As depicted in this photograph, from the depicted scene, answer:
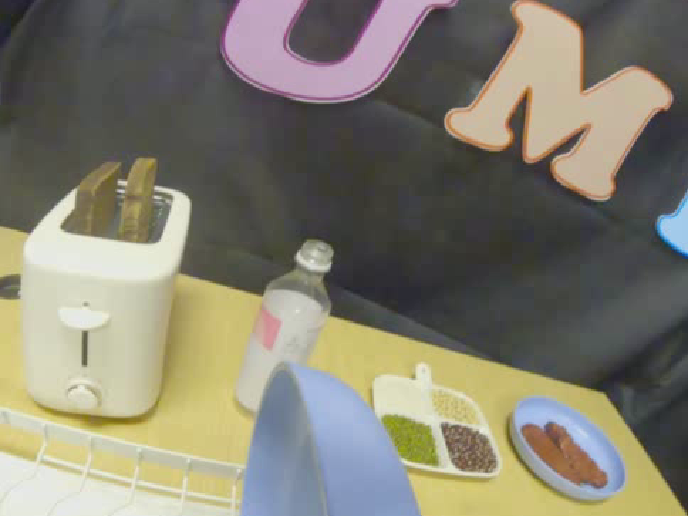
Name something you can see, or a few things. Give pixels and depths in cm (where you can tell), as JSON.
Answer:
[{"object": "clear bottle", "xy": [285, 327]}, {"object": "white toaster", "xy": [104, 302], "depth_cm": 30.2}, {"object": "small blue dish", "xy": [569, 448], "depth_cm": 53.1}, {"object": "white divided tray", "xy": [438, 427], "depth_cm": 50.1}]

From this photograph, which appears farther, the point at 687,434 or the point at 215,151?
the point at 687,434

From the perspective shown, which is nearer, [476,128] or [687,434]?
[476,128]

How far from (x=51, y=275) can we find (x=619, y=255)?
90.1 cm

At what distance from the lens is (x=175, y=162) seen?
28.42 inches

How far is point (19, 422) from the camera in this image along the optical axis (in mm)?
235

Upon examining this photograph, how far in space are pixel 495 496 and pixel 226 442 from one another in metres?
0.297

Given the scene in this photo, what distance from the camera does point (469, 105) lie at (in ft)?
2.308

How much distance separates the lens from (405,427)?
48.2cm

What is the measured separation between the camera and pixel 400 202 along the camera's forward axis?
2.542 ft

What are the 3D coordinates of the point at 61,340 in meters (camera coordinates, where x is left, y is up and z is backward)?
(0.218, -0.056, -0.305)

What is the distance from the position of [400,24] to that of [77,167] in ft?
1.864

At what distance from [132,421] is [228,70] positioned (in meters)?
0.576

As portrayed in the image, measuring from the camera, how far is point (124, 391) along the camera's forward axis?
1.128 ft

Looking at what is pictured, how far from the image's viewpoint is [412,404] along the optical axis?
1.739 feet

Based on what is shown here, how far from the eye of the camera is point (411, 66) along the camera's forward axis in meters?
0.673

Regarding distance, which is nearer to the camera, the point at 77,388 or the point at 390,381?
the point at 77,388

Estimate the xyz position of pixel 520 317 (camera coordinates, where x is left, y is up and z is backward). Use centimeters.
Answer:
(-34.6, -12.6, -86.0)
